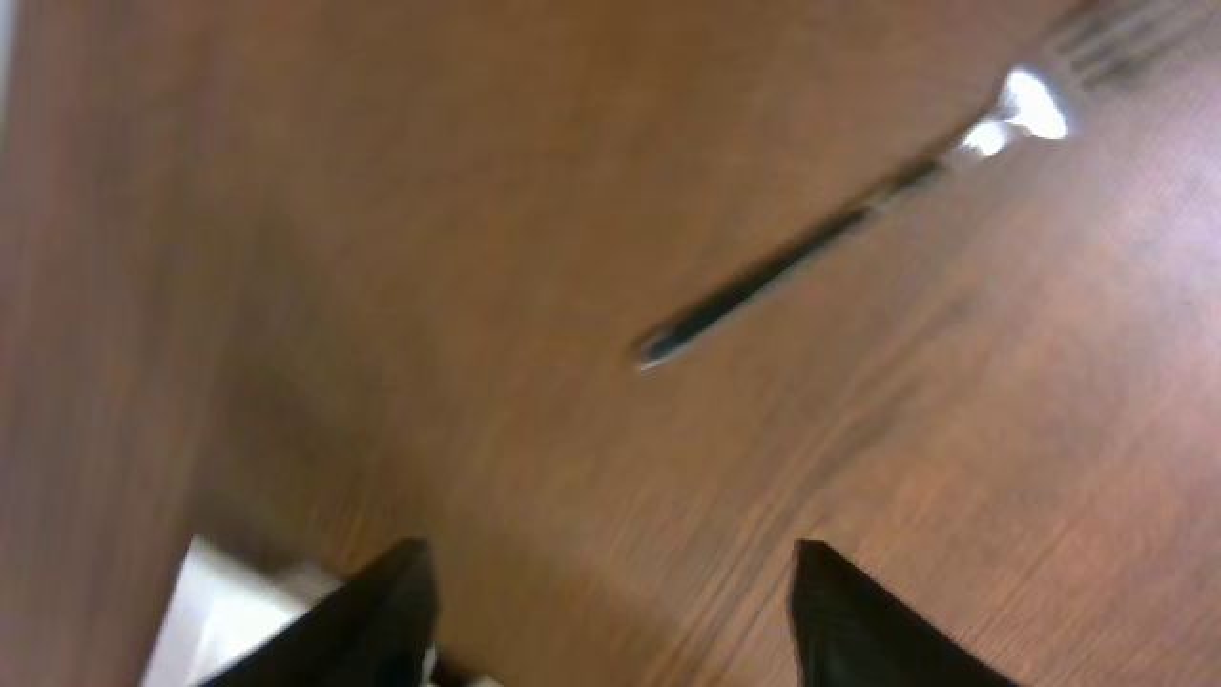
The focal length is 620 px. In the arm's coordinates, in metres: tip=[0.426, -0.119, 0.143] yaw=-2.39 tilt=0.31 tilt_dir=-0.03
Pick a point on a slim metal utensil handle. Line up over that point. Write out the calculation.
Slim metal utensil handle: pixel (706, 313)
Going straight down, the gripper lands at: (694, 351)
Offset right in the image ≈ 0.004 m
Offset up in the image ≈ 0.016 m
Image right, in the arm's axes = (cos(yaw), sin(yaw)) = (cos(-2.39), sin(-2.39)) = (-0.731, -0.683)
Image up, in the arm's axes = (-sin(yaw), cos(yaw)) = (0.683, -0.731)
Move = offset right × image right + offset up × image up = 0.004 × (-0.731, -0.683) + 0.016 × (0.683, -0.731) = (0.008, -0.014) m
New position = tip + move = (0.426, -0.119) + (0.008, -0.014) = (0.434, -0.133) m
Length of the move = √(0.008² + (-0.014)²) = 0.016 m
Lined up before the move (within 0.02 m)? 0.016 < 0.02, so yes
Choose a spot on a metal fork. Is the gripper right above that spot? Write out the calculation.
Metal fork: pixel (1117, 37)
Going straight down, the gripper lands at: (694, 351)
Offset right in the image ≈ 0.125 m
Offset up in the image ≈ 0.108 m
Image right, in the arm's axes = (cos(yaw), sin(yaw)) = (cos(-2.39), sin(-2.39)) = (-0.731, -0.683)
Image up, in the arm's axes = (-sin(yaw), cos(yaw)) = (0.683, -0.731)
Move = offset right × image right + offset up × image up = 0.125 × (-0.731, -0.683) + 0.108 × (0.683, -0.731) = (-0.018, -0.164) m
New position = tip + move = (0.426, -0.119) + (-0.018, -0.164) = (0.408, -0.283) m
Length of the move = √((-0.018)² + (-0.164)²) = 0.165 m
Lined up (within 0.02 m)? 0.165 ≥ 0.02, so no
